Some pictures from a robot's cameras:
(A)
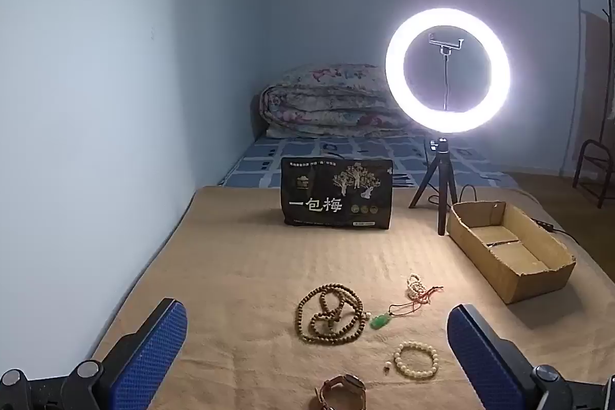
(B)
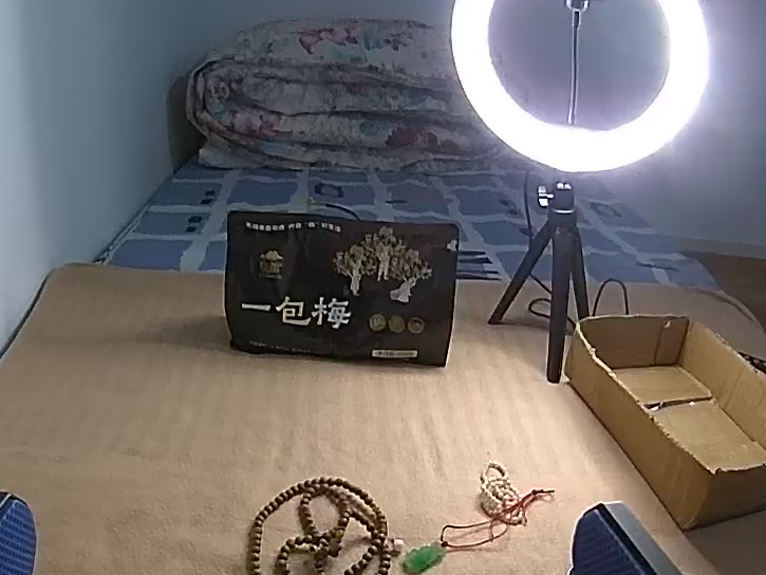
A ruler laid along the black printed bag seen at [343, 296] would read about 238 millimetres.
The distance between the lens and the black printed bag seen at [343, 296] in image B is 666 millimetres.
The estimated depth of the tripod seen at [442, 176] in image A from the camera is 651 millimetres.
